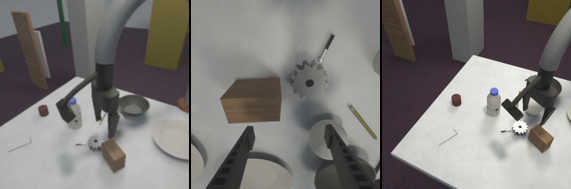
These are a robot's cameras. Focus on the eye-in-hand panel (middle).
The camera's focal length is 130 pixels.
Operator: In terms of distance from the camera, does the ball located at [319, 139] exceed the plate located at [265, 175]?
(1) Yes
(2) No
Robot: 2
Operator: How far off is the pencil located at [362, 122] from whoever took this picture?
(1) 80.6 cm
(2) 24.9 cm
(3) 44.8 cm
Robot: 2
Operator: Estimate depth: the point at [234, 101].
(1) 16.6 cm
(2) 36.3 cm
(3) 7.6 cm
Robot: 1
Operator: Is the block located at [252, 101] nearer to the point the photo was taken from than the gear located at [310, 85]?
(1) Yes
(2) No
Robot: 1
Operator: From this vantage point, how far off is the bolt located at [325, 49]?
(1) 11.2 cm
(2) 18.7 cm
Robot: 2
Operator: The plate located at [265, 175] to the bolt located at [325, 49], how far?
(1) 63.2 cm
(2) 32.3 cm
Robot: 2
